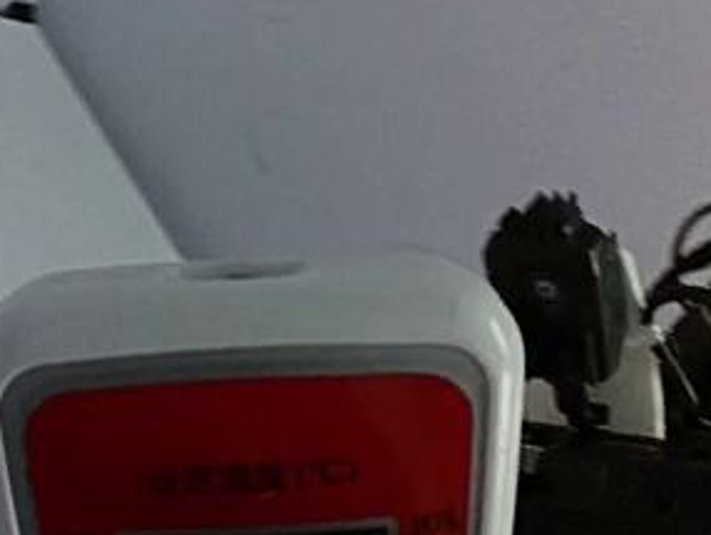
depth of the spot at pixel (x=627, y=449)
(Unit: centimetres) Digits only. 24.9
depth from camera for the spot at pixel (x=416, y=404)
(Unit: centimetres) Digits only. 7.5
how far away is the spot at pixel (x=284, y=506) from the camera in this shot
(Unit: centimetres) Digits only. 7.6
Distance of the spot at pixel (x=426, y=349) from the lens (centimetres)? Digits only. 7.5
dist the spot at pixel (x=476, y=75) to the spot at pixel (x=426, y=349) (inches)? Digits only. 27.2
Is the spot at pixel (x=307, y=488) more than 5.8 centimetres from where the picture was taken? yes
